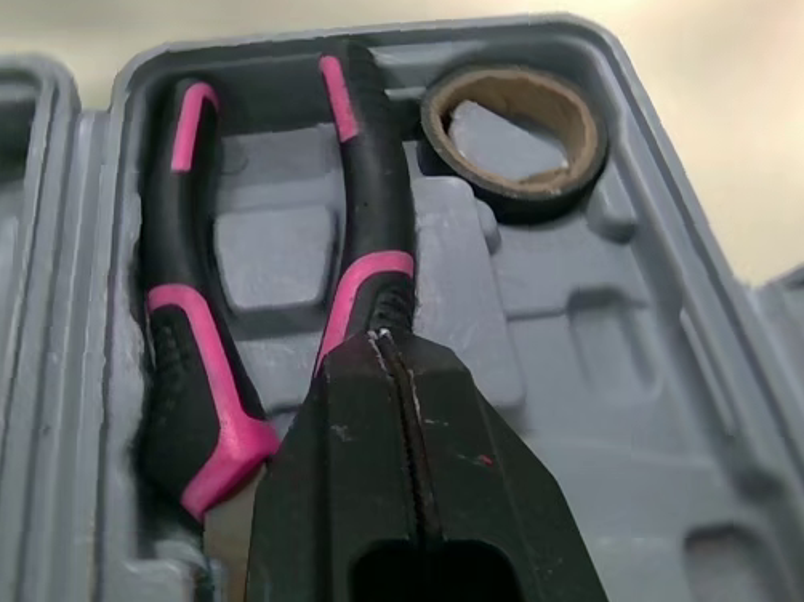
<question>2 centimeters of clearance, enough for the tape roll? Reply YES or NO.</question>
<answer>NO</answer>
